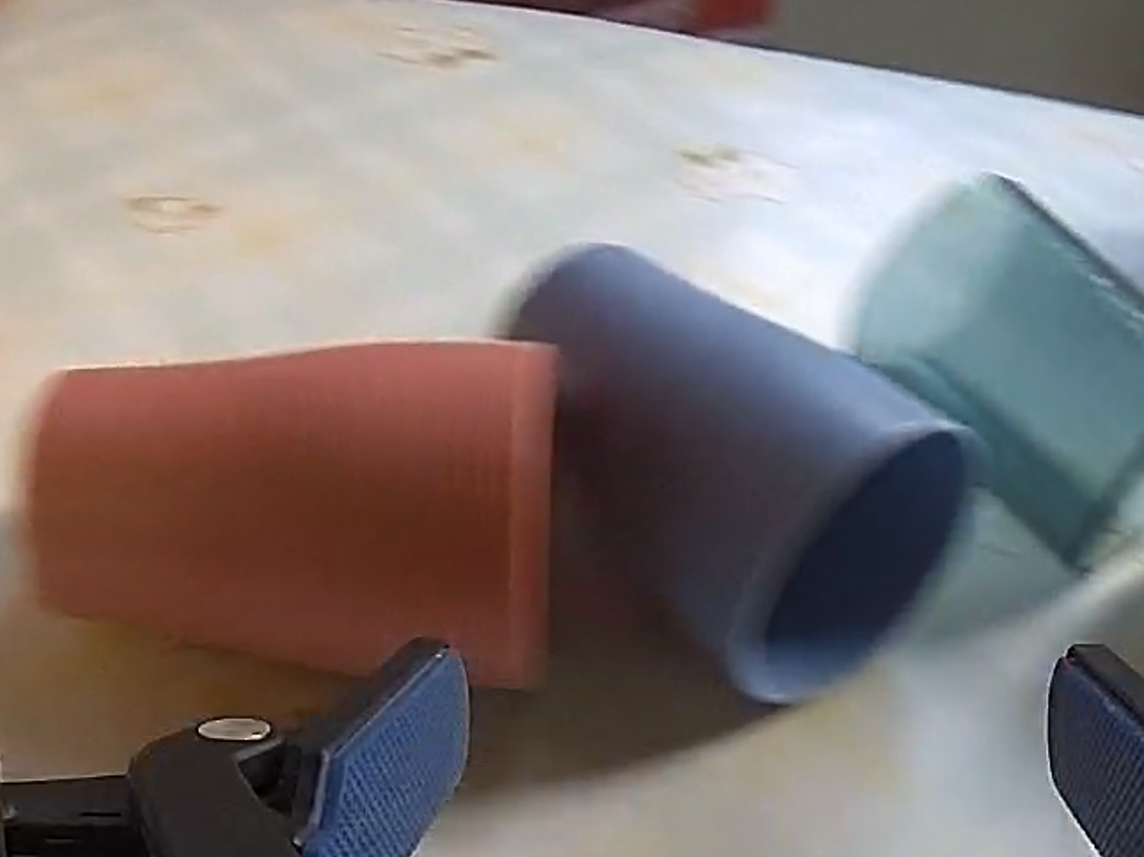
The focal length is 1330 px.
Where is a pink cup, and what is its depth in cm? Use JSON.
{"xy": [329, 503], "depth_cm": 23.7}
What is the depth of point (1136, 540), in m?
0.350
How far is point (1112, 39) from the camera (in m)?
1.587
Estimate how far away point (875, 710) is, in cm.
29.8
